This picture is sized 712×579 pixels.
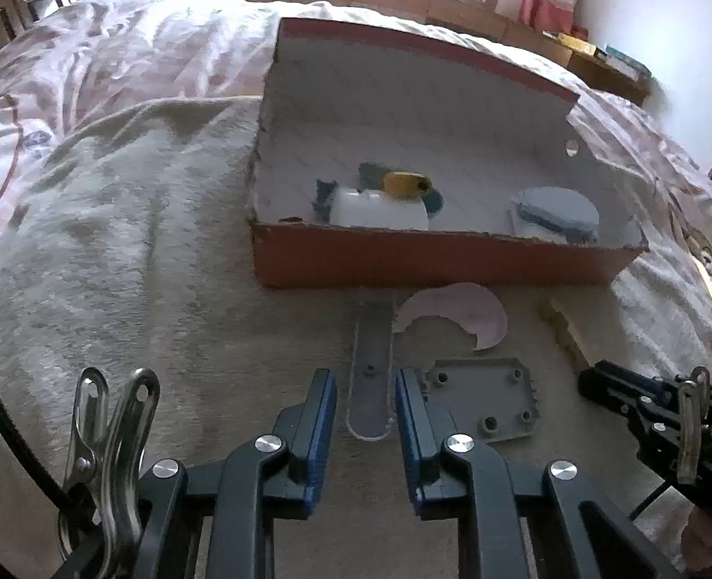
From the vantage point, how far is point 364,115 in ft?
0.87

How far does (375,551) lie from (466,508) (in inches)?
3.41

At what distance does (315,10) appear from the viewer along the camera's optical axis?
1.496ft

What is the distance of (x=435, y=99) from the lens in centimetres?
25.5

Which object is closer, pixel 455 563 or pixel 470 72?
pixel 455 563

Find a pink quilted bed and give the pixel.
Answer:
(108, 68)

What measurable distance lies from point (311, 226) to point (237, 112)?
191mm

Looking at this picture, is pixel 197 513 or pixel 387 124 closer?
pixel 197 513

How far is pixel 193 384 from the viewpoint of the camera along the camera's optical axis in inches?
5.42

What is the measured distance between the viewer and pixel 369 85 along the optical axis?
9.44 inches

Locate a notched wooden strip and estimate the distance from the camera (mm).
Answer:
(569, 329), 186 mm

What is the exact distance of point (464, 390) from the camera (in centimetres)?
16.0

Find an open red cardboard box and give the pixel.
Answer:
[435, 265]

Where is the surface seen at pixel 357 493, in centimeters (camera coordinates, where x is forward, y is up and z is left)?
(12.9, -8.8, 0.0)

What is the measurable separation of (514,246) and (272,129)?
200mm

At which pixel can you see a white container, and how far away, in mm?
[377,210], 160 mm

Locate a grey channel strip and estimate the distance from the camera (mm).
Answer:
[373, 362], 160 mm

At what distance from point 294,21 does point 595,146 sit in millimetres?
446

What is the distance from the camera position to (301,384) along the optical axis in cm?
15.1

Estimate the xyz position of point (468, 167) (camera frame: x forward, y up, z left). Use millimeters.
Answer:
(267, 104, -94)

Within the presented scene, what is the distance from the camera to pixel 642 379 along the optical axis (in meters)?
0.15

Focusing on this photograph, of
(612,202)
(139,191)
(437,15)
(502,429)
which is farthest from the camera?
(437,15)
